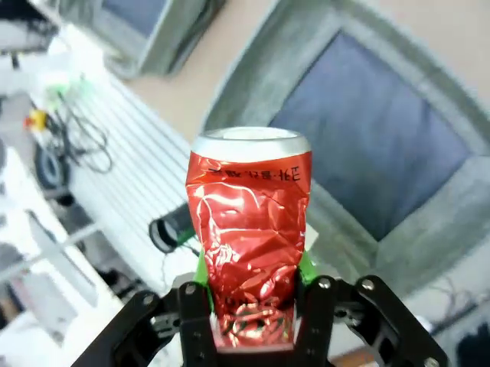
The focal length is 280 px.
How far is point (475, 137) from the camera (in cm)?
22.0
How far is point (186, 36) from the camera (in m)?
0.324
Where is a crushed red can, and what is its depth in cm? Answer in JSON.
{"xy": [247, 185], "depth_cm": 10.6}
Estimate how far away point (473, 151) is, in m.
0.235
